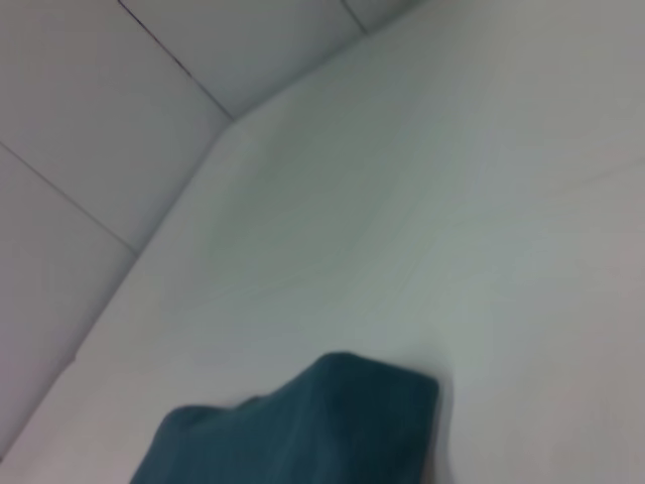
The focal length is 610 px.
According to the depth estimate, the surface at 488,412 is 13.1 inches from the camera.
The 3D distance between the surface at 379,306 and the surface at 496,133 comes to 7.3 inches.
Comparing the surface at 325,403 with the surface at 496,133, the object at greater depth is the surface at 496,133.
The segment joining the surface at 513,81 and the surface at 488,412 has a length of 13.8 inches.
